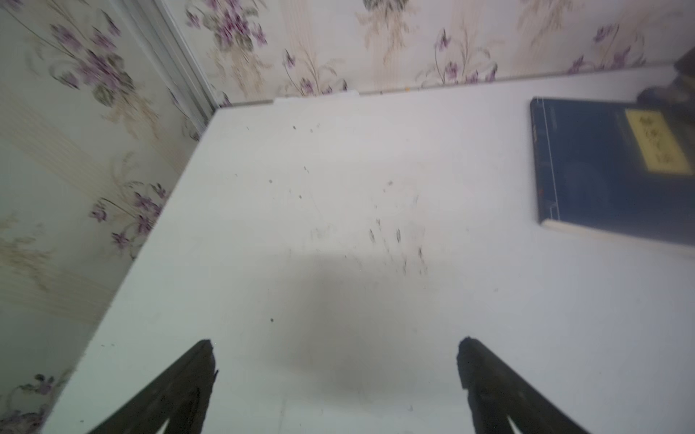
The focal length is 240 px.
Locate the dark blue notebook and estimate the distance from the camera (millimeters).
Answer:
(601, 169), 233 millimeters

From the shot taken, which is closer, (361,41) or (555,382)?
(555,382)

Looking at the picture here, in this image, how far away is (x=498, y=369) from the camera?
0.243 ft

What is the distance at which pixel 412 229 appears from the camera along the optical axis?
0.235 m

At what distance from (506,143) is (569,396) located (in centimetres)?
22.9

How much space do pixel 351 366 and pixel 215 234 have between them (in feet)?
0.618

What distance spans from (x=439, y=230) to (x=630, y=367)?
0.473ft

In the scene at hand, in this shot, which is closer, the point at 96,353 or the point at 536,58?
the point at 96,353

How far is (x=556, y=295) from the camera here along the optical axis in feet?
0.614

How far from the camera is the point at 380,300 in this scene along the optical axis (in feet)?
0.666

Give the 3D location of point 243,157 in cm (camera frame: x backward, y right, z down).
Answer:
(-33.2, -13.7, -7.2)

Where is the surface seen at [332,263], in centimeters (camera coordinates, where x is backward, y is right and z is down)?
(-22.7, -1.1, 4.3)

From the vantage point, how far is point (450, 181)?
0.262 metres

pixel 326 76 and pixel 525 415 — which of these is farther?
pixel 326 76

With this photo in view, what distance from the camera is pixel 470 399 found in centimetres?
8.7

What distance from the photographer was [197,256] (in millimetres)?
251

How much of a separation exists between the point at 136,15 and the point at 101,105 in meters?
0.135

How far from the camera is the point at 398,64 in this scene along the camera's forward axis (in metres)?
0.385
